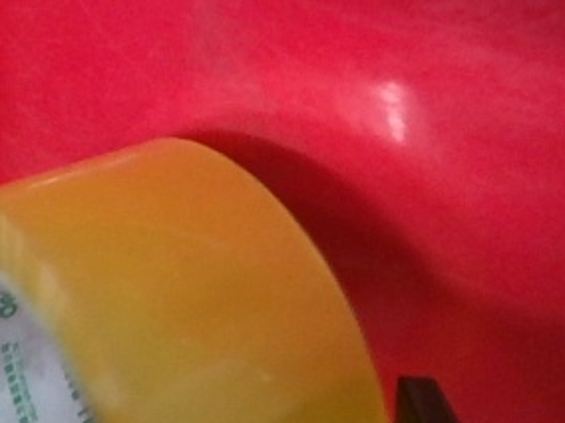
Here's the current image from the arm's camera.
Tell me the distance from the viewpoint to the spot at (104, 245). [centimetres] 13.8 centimetres
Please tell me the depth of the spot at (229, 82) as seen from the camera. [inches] 7.2 inches
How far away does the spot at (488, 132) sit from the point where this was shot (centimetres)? 15.8 centimetres
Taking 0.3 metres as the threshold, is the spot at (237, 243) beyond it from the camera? No
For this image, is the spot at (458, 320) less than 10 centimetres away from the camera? No
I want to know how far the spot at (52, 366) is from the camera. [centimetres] 19.2 centimetres
